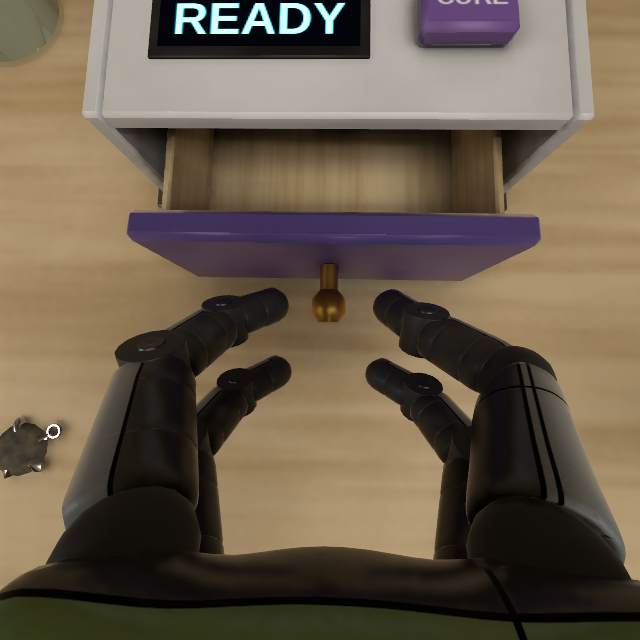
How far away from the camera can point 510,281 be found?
0.190m

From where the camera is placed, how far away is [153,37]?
0.110 metres

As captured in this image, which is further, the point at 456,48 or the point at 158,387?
the point at 456,48

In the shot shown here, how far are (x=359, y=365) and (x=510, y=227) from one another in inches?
4.43

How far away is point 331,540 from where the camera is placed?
0.579 ft

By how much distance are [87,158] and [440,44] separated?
23.9 cm

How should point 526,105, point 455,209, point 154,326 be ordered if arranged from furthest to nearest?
point 154,326 > point 455,209 > point 526,105

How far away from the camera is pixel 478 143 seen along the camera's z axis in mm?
144

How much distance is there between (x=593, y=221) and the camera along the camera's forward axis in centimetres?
19.3

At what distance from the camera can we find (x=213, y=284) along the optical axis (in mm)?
193

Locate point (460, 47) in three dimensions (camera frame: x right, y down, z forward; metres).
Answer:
(0.055, -0.106, 0.108)

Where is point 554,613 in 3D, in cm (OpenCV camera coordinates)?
(2.2, 2.8, 2.6)

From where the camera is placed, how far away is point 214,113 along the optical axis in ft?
0.354

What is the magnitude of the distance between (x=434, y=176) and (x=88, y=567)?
21.0cm

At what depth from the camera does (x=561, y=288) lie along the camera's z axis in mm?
189

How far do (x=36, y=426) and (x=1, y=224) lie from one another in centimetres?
14.7

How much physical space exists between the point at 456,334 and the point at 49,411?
9.99 inches

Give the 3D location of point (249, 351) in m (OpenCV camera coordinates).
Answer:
(-0.048, 0.021, 0.189)

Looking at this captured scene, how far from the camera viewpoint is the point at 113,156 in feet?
0.669

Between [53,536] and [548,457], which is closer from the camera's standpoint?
[548,457]

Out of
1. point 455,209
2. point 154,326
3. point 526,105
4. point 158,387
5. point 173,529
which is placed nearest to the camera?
point 173,529

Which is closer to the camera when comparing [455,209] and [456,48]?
[456,48]

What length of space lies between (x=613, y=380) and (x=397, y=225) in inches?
7.55
